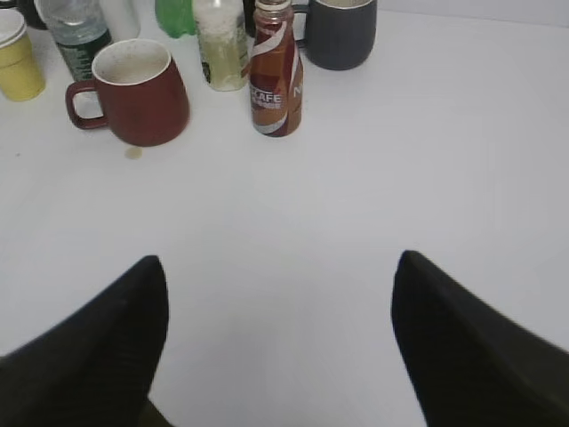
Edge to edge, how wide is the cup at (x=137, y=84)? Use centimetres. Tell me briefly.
12 cm or so.
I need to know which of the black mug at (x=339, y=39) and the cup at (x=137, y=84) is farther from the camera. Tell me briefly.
The black mug, it's more distant.
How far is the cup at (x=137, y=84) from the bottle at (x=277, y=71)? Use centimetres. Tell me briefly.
I get 13 cm.
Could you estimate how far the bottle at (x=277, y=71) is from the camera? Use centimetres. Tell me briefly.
The depth is 41 cm.
